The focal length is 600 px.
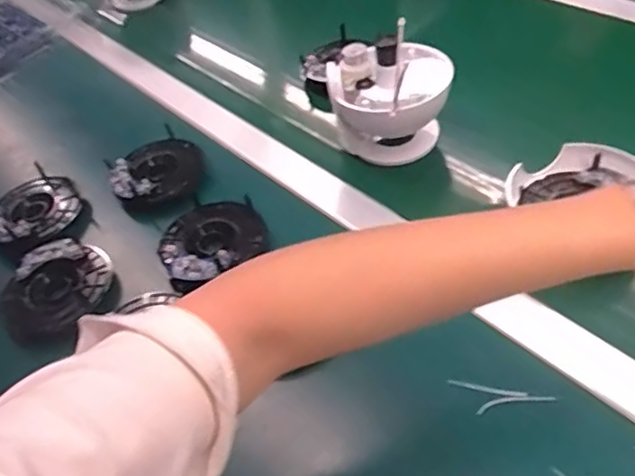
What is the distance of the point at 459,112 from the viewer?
4.136 ft

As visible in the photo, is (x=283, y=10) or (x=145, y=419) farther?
(x=283, y=10)

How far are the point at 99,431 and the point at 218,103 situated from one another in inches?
47.93

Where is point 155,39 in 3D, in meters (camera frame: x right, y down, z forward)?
(-0.298, -0.366, 1.107)

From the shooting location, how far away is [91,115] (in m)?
0.76

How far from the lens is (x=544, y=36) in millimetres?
1166

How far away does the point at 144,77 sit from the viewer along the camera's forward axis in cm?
114.5

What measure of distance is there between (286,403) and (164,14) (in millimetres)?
854

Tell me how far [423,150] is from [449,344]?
250 mm

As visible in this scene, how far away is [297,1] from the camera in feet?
4.67

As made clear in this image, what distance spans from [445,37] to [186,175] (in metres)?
0.68

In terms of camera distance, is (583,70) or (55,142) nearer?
(55,142)

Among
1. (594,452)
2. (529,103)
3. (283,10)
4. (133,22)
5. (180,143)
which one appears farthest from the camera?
(283,10)

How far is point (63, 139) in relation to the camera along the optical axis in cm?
75.8

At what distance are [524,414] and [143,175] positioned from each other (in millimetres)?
441

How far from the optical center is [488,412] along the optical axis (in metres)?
0.42

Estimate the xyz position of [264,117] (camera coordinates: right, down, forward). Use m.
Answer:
(-0.140, -0.316, 1.583)

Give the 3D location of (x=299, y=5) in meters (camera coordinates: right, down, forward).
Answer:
(-0.043, -0.553, 1.438)

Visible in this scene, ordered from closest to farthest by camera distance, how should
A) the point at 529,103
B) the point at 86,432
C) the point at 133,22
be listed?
the point at 86,432, the point at 133,22, the point at 529,103

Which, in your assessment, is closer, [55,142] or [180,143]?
[180,143]

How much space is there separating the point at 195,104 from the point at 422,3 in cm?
53.3

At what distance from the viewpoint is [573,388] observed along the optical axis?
0.42 metres

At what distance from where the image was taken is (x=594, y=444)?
15.61 inches
